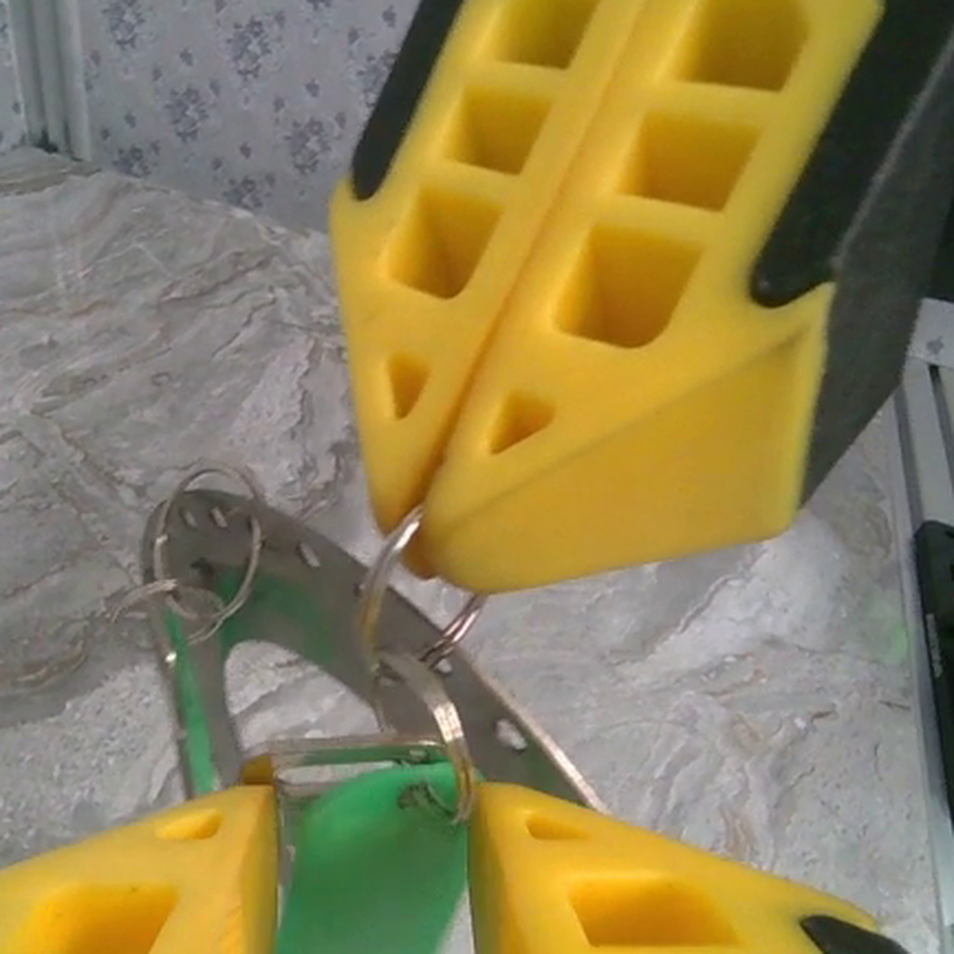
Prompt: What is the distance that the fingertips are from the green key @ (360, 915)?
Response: 2.0 cm

